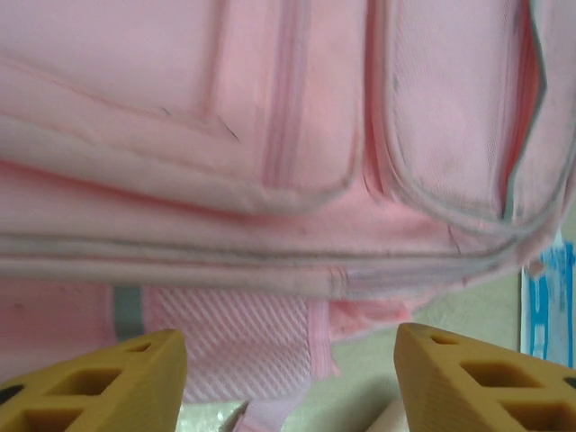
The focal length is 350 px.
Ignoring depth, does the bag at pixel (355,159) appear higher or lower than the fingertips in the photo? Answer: In the photo, the bag at pixel (355,159) appears higher than the fingertips.
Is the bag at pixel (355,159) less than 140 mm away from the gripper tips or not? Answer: Yep
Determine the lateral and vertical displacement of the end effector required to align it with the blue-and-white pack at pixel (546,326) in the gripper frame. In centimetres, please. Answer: Move the gripper 23.6 cm to the right and 15.8 cm down.
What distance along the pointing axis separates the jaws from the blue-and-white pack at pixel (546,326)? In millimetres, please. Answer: That'd be 171 mm.
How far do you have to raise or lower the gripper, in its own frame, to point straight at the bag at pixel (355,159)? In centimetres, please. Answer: For the arm to point straight at the bag at pixel (355,159), its up/down shift in gripper coordinates is 3.3 cm up.
